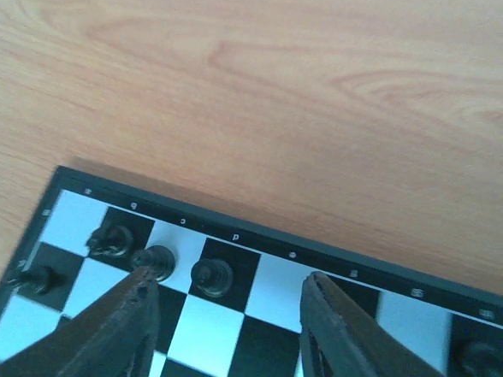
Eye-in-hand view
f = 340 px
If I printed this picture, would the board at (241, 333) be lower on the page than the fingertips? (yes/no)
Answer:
Yes
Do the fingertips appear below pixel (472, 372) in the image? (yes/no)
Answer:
No
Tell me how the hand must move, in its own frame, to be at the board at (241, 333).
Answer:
Right by 0.004 metres; down by 0.078 metres; forward by 0.041 metres
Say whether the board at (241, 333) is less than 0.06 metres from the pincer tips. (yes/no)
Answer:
No
